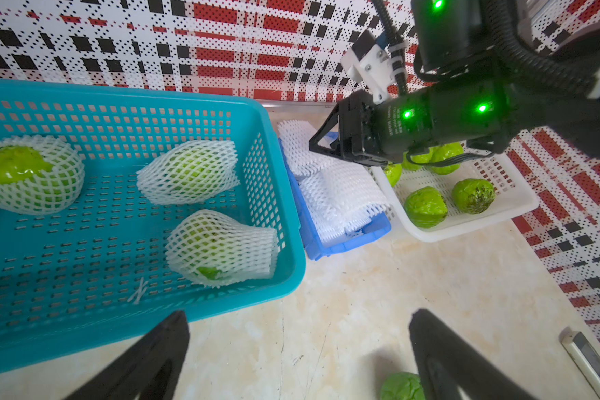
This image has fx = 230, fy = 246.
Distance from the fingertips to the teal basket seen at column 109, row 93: 0.328 m.
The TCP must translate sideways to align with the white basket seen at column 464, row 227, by 0.244 m to the right.
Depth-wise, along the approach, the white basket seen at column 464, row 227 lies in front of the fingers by 0.218 m.
